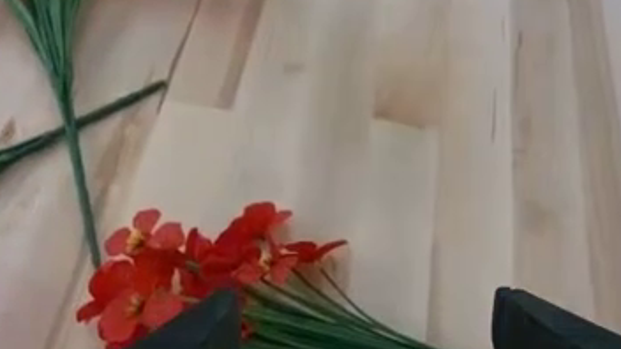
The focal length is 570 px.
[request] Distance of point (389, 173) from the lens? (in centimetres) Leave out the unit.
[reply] 34.4
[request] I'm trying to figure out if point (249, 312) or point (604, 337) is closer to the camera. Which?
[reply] point (604, 337)
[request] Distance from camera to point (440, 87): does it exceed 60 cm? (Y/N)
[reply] N
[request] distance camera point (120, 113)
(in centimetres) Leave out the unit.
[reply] 35.6
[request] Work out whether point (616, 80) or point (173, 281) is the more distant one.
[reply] point (616, 80)
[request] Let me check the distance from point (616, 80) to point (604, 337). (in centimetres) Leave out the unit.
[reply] 36.6
